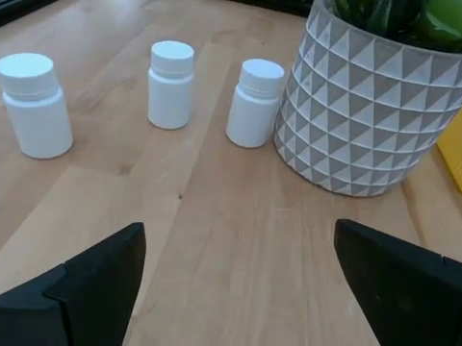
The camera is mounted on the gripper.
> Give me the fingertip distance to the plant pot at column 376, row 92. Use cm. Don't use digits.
Fifteen centimetres
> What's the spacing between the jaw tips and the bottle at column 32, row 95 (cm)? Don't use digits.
Eighteen centimetres
